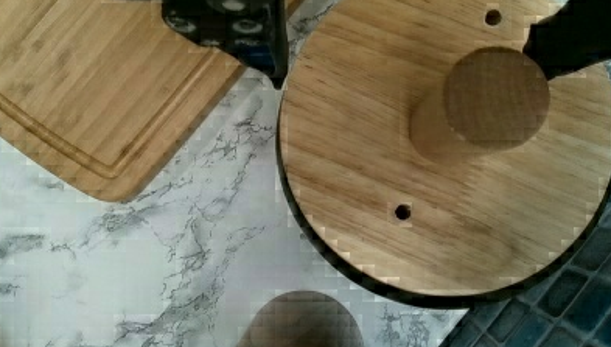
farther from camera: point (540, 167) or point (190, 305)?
point (190, 305)

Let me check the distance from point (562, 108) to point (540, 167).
~2.4 centimeters

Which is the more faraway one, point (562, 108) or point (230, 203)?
point (230, 203)

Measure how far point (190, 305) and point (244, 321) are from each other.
~4.3 centimeters

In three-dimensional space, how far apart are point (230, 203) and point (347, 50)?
~20.5 centimeters

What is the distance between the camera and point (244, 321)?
~35.9 centimeters

